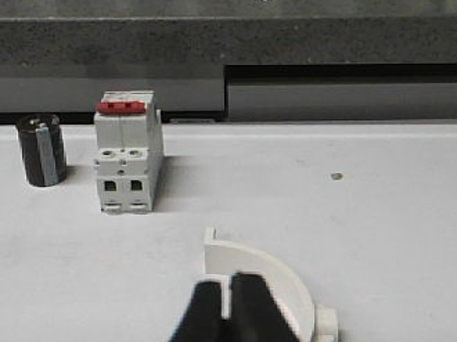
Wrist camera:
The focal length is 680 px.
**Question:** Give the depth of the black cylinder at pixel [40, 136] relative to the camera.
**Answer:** 47.8 centimeters

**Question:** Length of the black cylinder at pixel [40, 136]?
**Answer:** 5.3 centimeters

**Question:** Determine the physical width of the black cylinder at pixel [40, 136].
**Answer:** 2.9 centimeters

